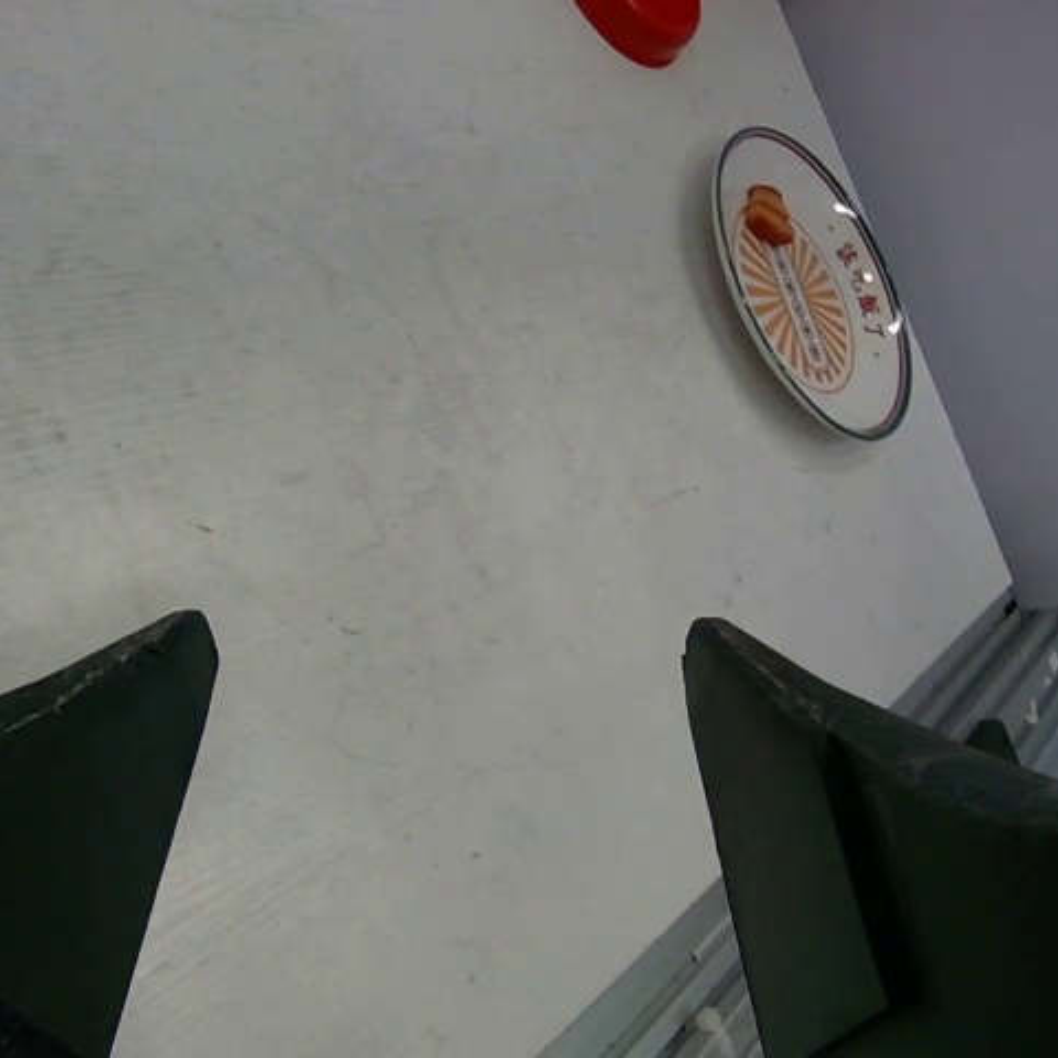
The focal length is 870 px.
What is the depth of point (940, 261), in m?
0.666
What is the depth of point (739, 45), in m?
0.586
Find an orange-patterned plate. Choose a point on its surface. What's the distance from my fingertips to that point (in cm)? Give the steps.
Where the fingertips would meet: pixel (443, 634), depth ≈ 14.9 cm
Orange-patterned plate: pixel (816, 298), depth ≈ 54.3 cm
Forward = object depth - fingertip depth = 54.3 - 14.9 = 39.4 cm
Right of the fingertips ≈ 22.1 cm
Down from the fingertips ≈ -16.7 cm
Straight-line distance = √(forward² + right² + down²) = √(39.4² + 22.1² + (-16.7)²) = 48.2 cm
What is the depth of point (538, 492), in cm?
35.4
